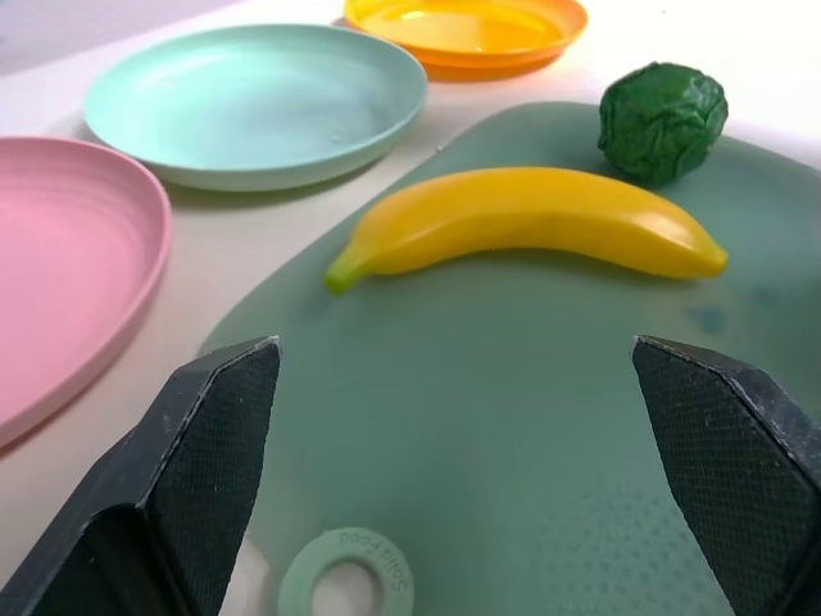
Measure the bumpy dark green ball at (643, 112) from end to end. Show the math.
Actual size ≈ 5.6 cm
Edges: (604, 93), (711, 146)
Apparent size = sqrt((711 - 604)^2 + (146 - 93)^2) = 119 px
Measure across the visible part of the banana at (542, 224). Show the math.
Actual size ≈ 13.7 cm
Edges: (355, 232), (693, 219)
Apparent size = sqrt((693 - 355)^2 + (232 - 219)^2) = 338 px
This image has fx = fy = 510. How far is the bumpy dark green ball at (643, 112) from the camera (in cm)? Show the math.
Distance = focal length * actual size / apparent size = 510 * 5.6 / 119 = 24.0 cm
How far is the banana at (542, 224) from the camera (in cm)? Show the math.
Distance = focal length * actual size / apparent size = 510 * 13.7 / 338 = 20.7 cm
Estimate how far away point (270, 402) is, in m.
0.095
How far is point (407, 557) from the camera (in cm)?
13.7
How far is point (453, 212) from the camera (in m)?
0.202
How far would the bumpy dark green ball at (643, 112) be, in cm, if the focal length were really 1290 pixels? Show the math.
Distance = focal length * actual size / apparent size = 1290 * 5.6 / 119 = 60.7 cm
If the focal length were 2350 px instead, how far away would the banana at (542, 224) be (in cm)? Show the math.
Distance = focal length * actual size / apparent size = 2350 * 13.7 / 338 = 95.3 cm
